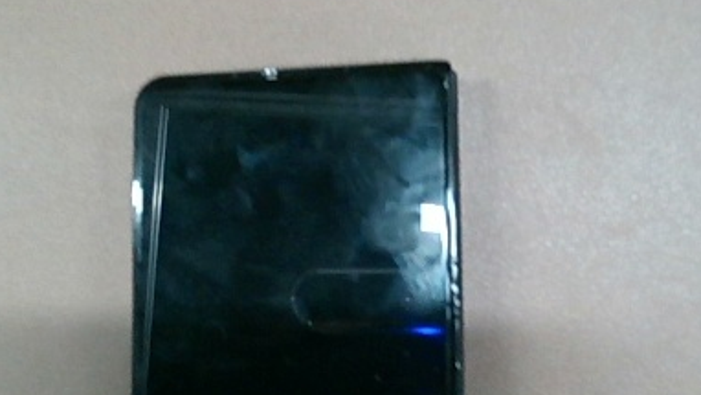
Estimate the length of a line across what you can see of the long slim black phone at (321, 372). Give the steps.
True size ≈ 6.6 cm
Edges: (134, 372), (459, 372)
Size in the image = 459 - 134 = 325 px
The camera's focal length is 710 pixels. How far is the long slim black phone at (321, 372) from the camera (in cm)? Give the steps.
Depth = focal length * true size / size in the image = 710 * 6.6 / 325 = 14.4 cm
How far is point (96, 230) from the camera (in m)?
0.170
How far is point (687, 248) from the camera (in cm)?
15.6
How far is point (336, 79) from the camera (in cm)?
14.4
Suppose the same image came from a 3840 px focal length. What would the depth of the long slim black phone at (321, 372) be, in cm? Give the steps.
Depth = focal length * true size / size in the image = 3840 * 6.6 / 325 = 78.0 cm
